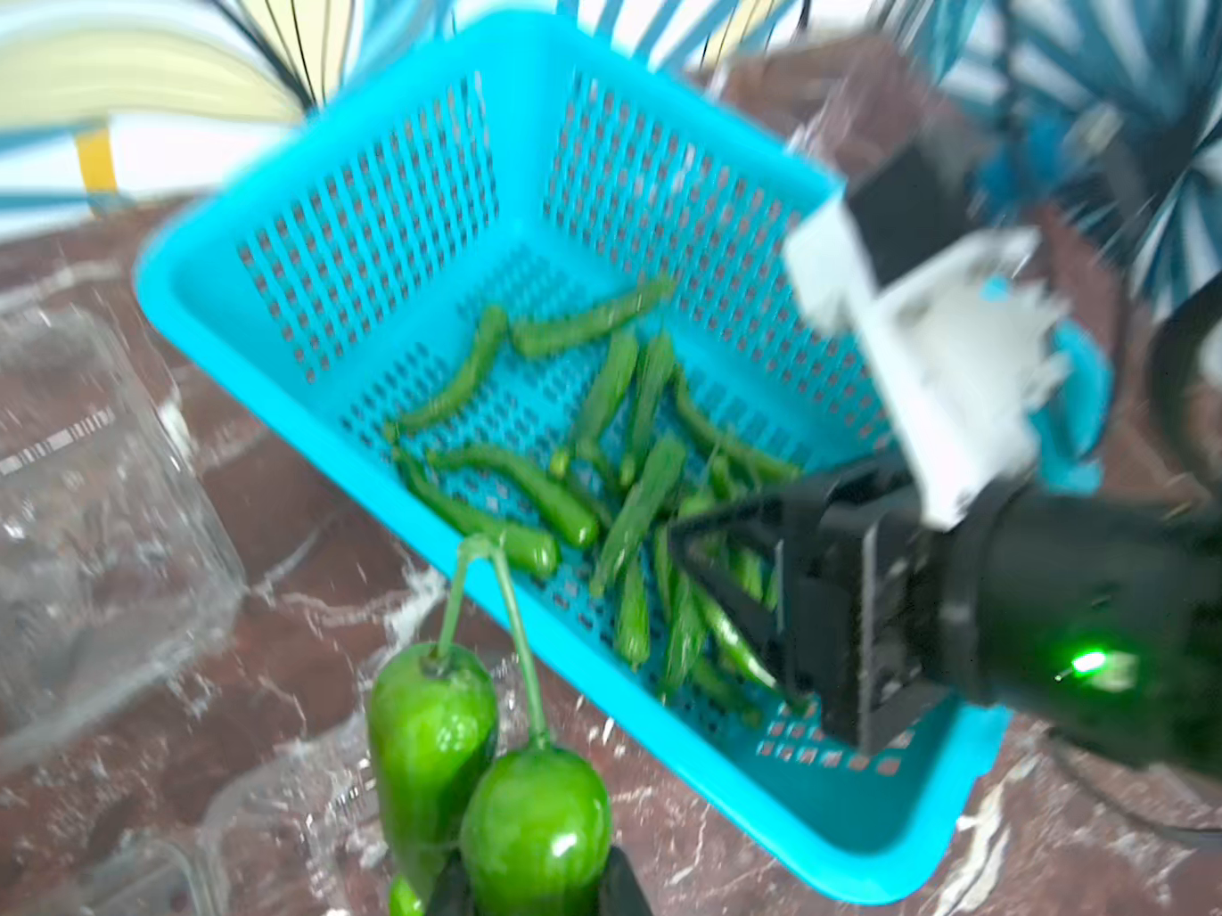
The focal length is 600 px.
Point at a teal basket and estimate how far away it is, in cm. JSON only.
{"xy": [527, 175], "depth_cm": 38.0}
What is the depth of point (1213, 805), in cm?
30.9
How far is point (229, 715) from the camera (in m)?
0.279
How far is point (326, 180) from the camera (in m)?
0.277
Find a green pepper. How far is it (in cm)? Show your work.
Pixel: (556, 502)
Edge pixels: (454, 449), (600, 531)
Apparent size = sqrt((600 - 454)**2 + (531 - 449)**2) = 167 px
Actual size ~ 9.2 cm
Distance = focal length * actual size / apparent size = 600 * 9.2 / 167 = 33.1 cm
